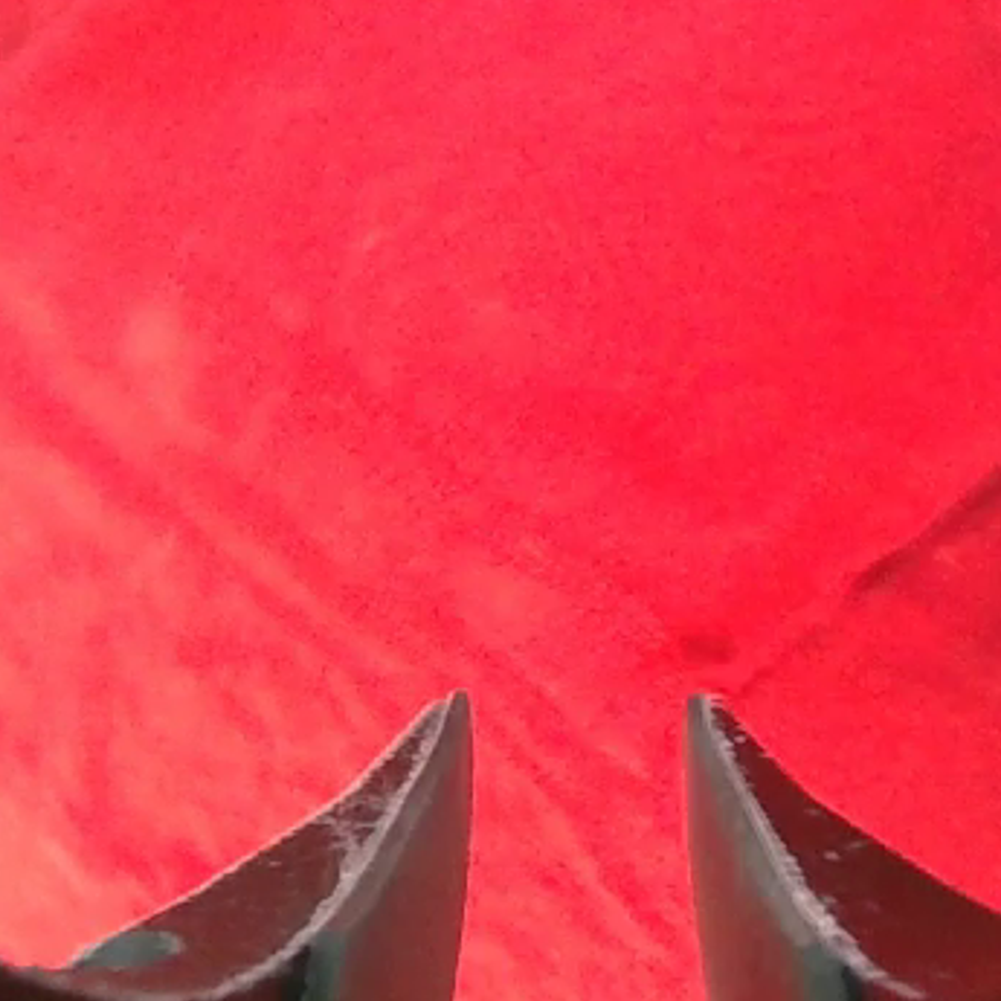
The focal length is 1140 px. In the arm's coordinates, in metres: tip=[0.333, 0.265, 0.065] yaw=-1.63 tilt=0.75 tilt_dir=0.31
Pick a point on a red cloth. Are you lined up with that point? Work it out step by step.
Red cloth: at (927, 317)
Spot straight below the gripper: (668, 645)
Error right in the image: about 0.041 m
Error up in the image: about 0.055 m
Image right, in the arm's axes = (cos(yaw), sin(yaw)) = (cos(-1.63), sin(-1.63)) = (-0.059, -0.998)
Image up, in the arm's axes = (-sin(yaw), cos(yaw)) = (0.998, -0.059)
Move = error right * image right + error up * image up = 0.041 * (-0.059, -0.998) + 0.055 * (0.998, -0.059) = (0.052, -0.044) m
New position = tip + move = (0.333, 0.265) + (0.052, -0.044) = (0.385, 0.221) m
Distance to move = sqrt(0.052^2 + (-0.044)^2) = 0.068 m
Lined up (within 0.02 m)? 0.068 >= 0.02, so no
